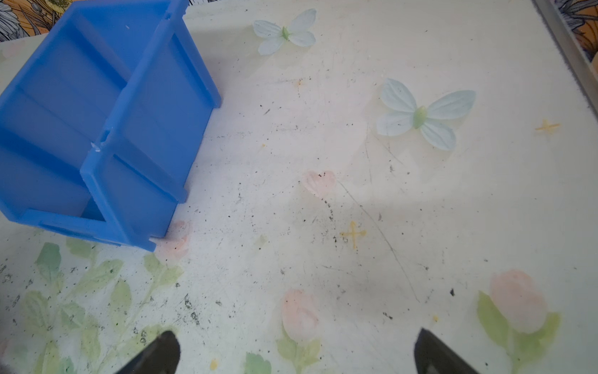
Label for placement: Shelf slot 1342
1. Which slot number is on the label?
Slot 1342
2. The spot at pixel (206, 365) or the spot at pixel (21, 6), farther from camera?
spot at pixel (21, 6)
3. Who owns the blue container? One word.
Unknown
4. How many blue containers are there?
Just one
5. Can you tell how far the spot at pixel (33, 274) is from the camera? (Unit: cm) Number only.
28
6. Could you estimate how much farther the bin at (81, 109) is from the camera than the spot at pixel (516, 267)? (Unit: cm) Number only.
9
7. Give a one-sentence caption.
A blue plastic container sits on a worn white surface decorated with pale flowers and butterflies.
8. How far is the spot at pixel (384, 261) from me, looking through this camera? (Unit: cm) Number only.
23
